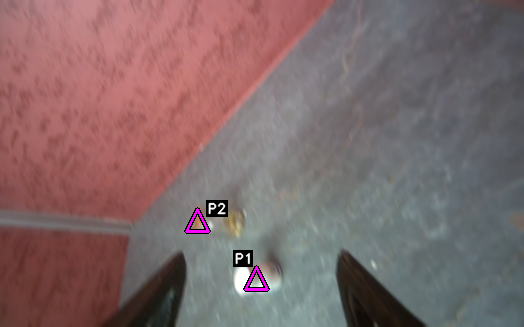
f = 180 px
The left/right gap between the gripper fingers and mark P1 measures 0.1 centimeters left.
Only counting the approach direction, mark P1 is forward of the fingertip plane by 9.1 centimeters.
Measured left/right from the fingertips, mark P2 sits 10.4 centimeters left.
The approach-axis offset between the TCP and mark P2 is 18.1 centimeters.
